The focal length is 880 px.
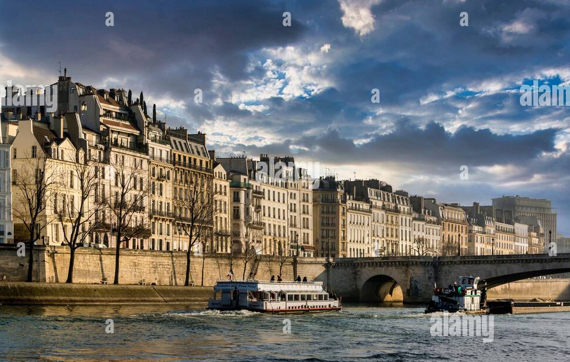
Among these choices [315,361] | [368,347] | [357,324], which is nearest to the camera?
[315,361]

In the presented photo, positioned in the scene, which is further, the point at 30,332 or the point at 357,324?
the point at 357,324

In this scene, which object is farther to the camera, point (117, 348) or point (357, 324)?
point (357, 324)

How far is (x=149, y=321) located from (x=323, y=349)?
18602 mm

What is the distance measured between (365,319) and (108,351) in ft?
124

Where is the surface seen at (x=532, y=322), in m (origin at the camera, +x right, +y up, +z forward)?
(21.85, -12.46, 77.80)

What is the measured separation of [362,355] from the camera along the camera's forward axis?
39823mm

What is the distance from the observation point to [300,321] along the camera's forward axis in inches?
2666

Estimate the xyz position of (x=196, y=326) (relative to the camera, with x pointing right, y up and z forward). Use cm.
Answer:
(-547, -904, 5486)

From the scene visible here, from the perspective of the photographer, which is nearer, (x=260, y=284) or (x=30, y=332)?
(x=30, y=332)

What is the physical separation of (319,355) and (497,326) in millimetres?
33344

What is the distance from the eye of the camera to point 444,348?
45.3 m

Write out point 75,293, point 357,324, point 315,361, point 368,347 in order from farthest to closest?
point 75,293
point 357,324
point 368,347
point 315,361

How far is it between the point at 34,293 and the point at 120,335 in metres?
28.7

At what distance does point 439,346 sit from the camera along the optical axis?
4632cm

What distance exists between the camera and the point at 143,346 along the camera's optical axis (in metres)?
40.0

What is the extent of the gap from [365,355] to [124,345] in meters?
11.0

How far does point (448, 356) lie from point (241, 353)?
9.58 meters

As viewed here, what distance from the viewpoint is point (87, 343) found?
40.5m

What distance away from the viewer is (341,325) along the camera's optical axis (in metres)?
63.1

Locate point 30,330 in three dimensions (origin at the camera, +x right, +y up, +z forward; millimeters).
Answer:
(-13331, -7826, 46221)

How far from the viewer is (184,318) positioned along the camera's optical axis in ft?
205

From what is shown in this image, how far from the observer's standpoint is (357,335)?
52700mm
